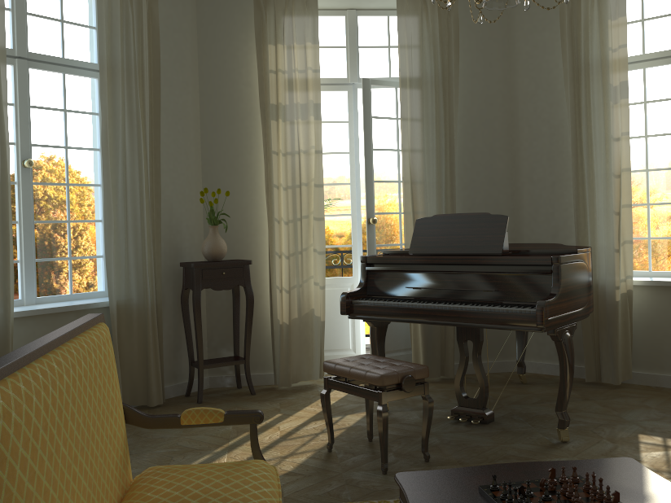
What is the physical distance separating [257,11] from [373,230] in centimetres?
214

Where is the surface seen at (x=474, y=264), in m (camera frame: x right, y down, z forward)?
(0.90, 0.08, 4.67)

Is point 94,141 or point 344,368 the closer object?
point 344,368

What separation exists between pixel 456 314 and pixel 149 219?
8.39ft

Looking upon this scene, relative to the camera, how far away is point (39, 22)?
216 inches

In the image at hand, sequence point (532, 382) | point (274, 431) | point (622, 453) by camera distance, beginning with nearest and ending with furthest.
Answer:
point (622, 453) → point (274, 431) → point (532, 382)

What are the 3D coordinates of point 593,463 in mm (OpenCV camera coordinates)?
(926, 761, 2607)

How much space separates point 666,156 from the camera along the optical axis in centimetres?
601

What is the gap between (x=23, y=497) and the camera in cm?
150

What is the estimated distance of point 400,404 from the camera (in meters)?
5.54

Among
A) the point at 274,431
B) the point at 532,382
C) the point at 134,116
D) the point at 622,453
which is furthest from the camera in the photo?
the point at 532,382

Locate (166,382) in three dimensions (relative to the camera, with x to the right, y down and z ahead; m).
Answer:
(-1.40, 1.08, 6.01)

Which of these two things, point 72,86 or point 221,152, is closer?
point 72,86

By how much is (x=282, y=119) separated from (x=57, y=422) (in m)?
4.64

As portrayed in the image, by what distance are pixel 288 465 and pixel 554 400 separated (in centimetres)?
233

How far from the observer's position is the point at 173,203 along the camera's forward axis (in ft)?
19.9

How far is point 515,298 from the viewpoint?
4.49 metres

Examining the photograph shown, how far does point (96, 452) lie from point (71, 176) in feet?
13.2

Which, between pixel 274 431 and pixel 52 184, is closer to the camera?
pixel 274 431

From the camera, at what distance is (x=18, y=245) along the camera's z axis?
536 cm

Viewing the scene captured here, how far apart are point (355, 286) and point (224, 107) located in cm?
202

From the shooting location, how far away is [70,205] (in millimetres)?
5686

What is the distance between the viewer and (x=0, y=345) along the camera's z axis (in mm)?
4678
